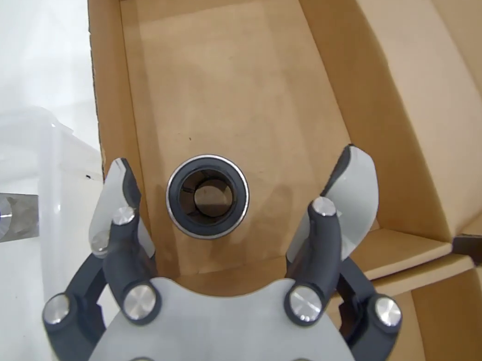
### Grasp planning: width of the black cylindrical bearing? (in centimeters) Just the number.
5.0

### What's the range from the camera to the black cylindrical bearing? (in centimeters) Just the number.
19.1

